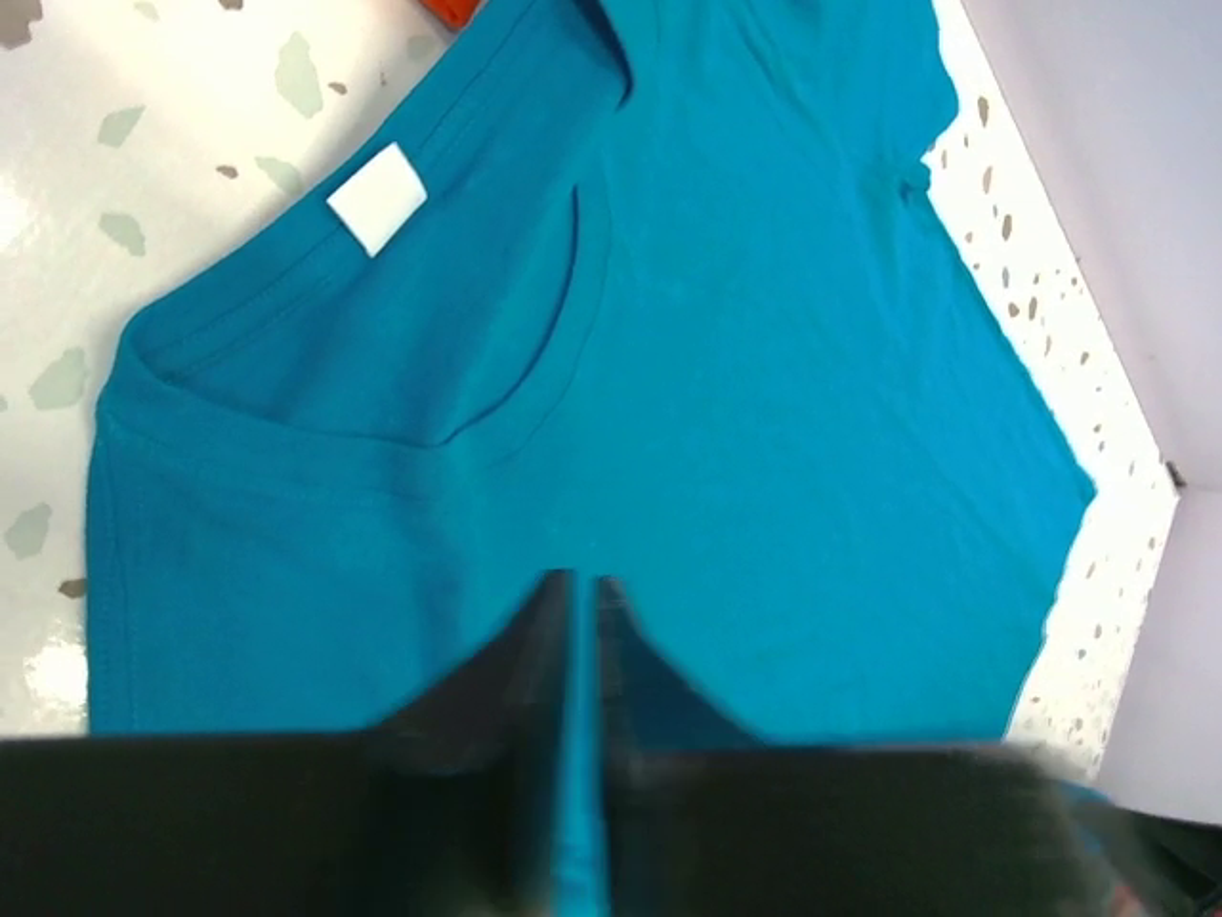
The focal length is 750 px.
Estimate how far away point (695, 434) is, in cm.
32.5
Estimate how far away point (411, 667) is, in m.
0.25
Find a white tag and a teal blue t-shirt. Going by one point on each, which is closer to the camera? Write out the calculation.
White tag: at (375, 201), depth: about 22.3 cm
Teal blue t-shirt: at (676, 344), depth: about 31.1 cm
Compare the depths: 22.3 < 31.1
Closer: white tag
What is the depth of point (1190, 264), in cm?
56.2
